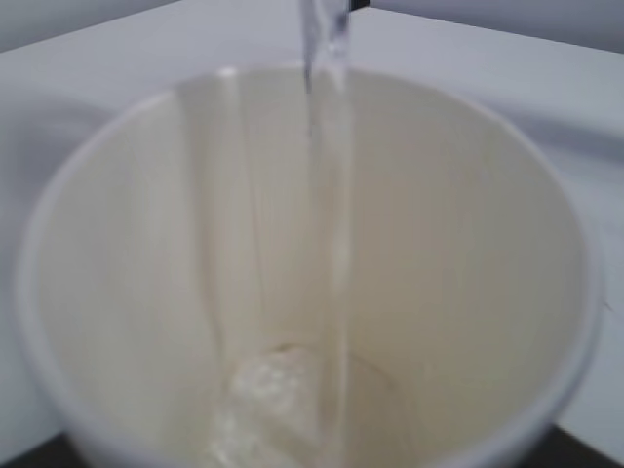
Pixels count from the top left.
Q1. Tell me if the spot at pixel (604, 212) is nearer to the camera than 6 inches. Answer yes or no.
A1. No

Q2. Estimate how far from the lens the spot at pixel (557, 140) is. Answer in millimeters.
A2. 326 millimeters

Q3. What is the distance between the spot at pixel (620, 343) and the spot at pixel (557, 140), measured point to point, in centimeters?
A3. 18.2 centimeters

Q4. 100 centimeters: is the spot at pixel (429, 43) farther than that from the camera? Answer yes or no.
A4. No

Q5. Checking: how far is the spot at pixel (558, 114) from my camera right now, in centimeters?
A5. 36.5 centimeters

